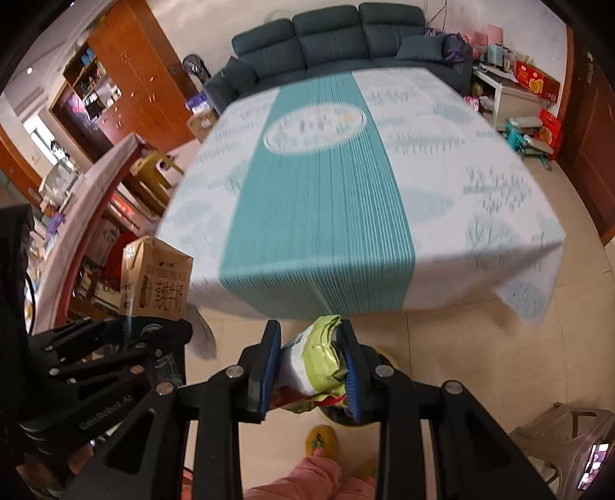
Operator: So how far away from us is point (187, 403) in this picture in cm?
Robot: 6.0 cm.
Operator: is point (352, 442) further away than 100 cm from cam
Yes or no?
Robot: No.
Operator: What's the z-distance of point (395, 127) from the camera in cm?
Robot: 34.3 cm.
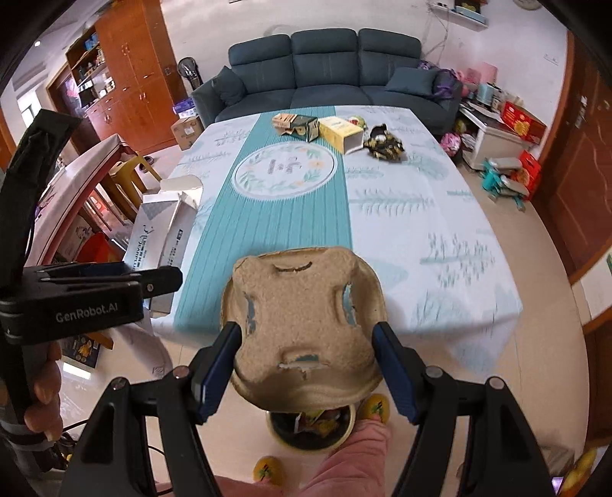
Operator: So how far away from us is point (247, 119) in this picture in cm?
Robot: 59.9 cm.
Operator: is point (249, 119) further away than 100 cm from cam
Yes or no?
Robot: No.
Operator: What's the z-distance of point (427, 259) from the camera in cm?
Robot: 27.4 cm.
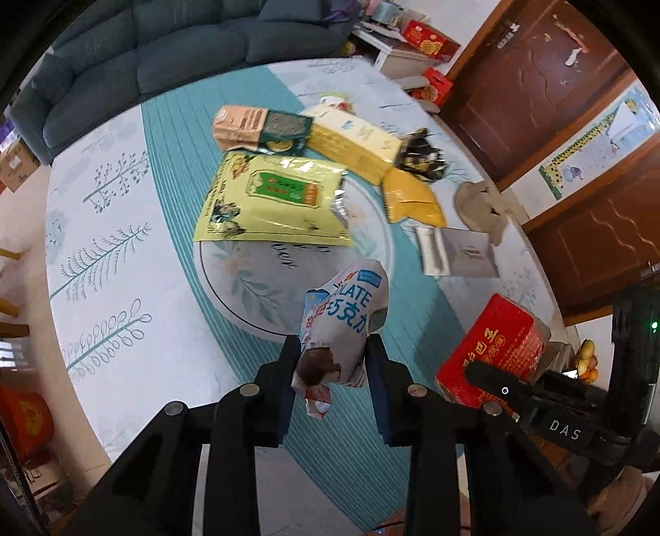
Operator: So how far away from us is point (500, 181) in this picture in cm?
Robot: 147.9 cm.
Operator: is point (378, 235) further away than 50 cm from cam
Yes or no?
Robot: No.
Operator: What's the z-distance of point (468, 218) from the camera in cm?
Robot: 31.1 cm.
